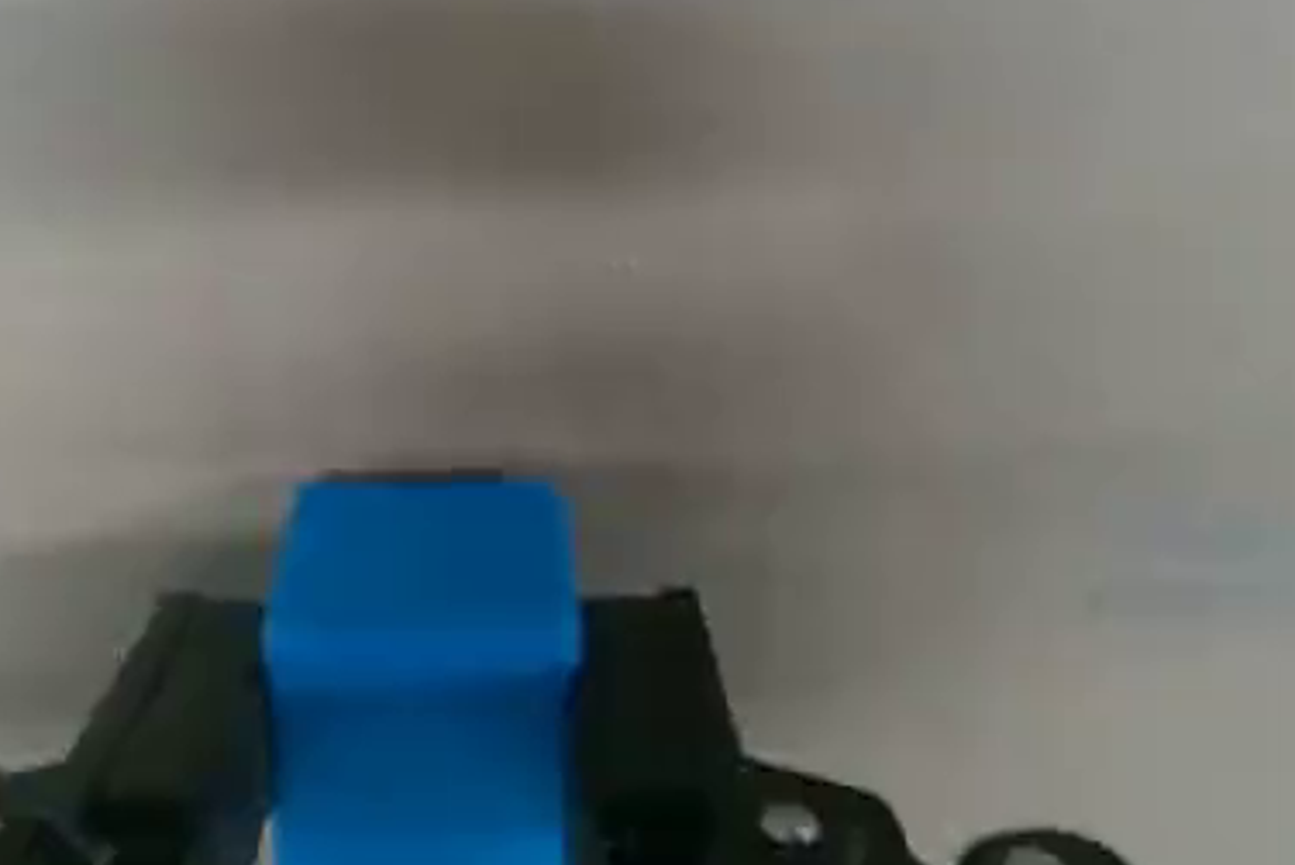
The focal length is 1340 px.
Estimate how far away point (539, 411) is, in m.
0.179
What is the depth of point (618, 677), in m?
0.124
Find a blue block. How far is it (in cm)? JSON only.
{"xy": [425, 618], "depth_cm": 12.8}
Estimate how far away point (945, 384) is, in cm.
18.0
